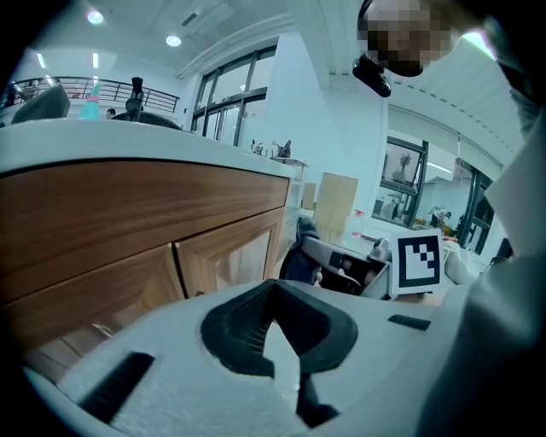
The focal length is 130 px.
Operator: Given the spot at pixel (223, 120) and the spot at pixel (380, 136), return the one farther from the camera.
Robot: spot at pixel (223, 120)
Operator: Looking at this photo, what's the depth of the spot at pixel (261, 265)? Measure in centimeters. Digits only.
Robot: 32
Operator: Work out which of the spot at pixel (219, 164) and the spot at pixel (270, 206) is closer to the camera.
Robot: spot at pixel (219, 164)
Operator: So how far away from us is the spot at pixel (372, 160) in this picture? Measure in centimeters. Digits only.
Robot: 171
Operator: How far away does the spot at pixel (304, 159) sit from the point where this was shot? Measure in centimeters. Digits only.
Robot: 220
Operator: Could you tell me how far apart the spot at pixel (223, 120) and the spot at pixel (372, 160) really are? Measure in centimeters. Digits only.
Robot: 390
